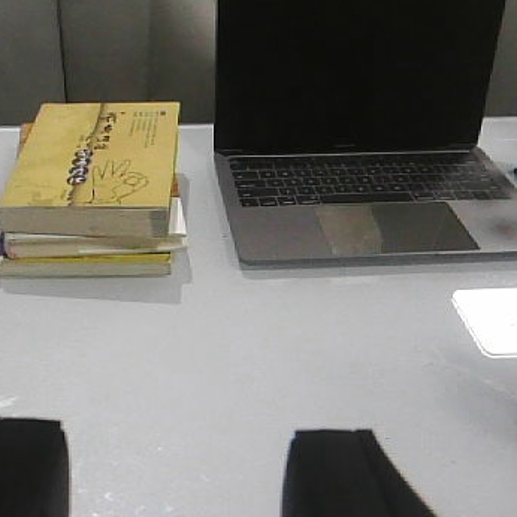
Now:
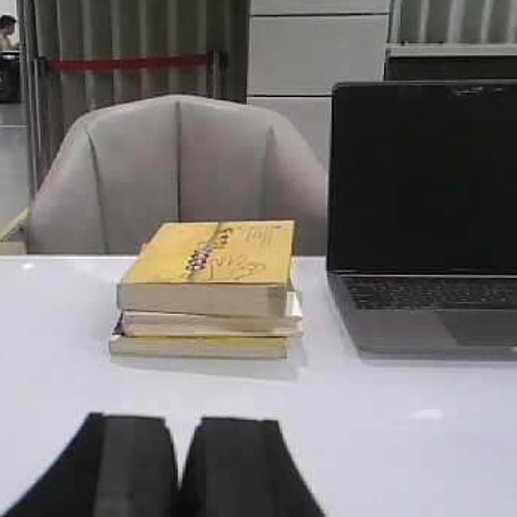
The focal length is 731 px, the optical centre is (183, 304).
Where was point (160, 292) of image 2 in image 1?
[41, 215]
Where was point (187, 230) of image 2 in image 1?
[68, 117]
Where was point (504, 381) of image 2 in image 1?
[369, 294]
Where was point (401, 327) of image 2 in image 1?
[281, 230]
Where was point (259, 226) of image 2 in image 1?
[143, 111]
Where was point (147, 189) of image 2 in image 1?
[24, 25]
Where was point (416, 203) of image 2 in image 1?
[303, 80]
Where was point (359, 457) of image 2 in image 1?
[232, 397]
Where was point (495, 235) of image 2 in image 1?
[379, 111]
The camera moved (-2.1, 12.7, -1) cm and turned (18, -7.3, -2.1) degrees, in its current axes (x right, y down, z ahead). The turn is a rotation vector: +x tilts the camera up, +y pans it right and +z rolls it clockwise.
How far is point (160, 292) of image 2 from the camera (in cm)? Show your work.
In image 1: (41, 215)
Lens distortion: small
Without the rotation = (41, 215) rotated by (-18, 7.3, 2.1) degrees = (135, 443)
Shift in y = 443 - 292 = 151 px
Pixels from centre = 443 - 304 = 139 px
Depth = (focal length * move down - pixels from centre * move ahead) / shift = (731 * 12.7 - 139 * (-1)) / 151 = (9283.7 - (-139)) / 151 = 9422.7 / 151 = 62.4 cm
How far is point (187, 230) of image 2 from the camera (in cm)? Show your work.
In image 1: (68, 117)
Lens distortion: small
Without the rotation = (68, 117) rotated by (-18, 7.3, 2.1) degrees = (167, 349)
Shift in y = 349 - 230 = 119 px
Pixels from centre = 349 - 304 = 45 px
Depth = (focal length * move down - pixels from centre * move ahead) / shift = (731 * 12.7 - 45 * (-1)) / 119 = (9283.7 - (-45)) / 119 = 9328.7 / 119 = 78.4 cm
